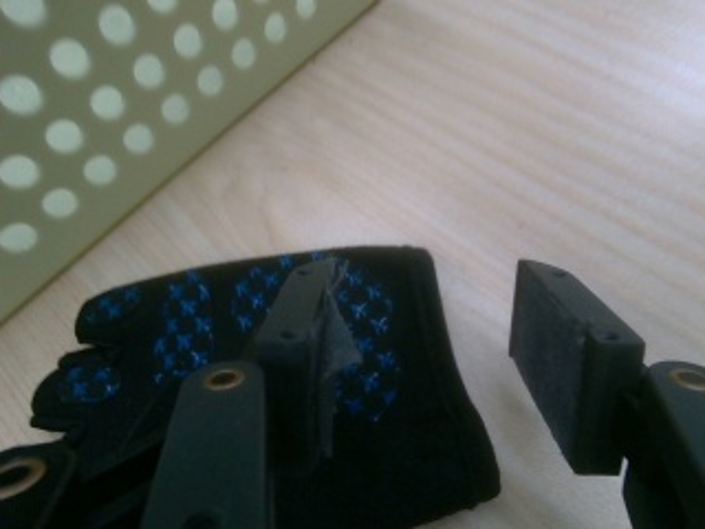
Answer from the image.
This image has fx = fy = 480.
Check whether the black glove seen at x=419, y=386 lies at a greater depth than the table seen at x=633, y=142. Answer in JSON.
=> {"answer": false}
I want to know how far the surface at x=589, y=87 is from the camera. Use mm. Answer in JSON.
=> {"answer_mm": 171}
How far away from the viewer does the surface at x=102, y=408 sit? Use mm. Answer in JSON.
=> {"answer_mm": 129}
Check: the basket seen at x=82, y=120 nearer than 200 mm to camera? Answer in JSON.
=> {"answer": true}
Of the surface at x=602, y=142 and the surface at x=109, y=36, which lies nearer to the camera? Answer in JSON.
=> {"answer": "surface at x=109, y=36"}
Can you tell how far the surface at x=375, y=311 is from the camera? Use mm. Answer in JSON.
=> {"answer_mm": 126}
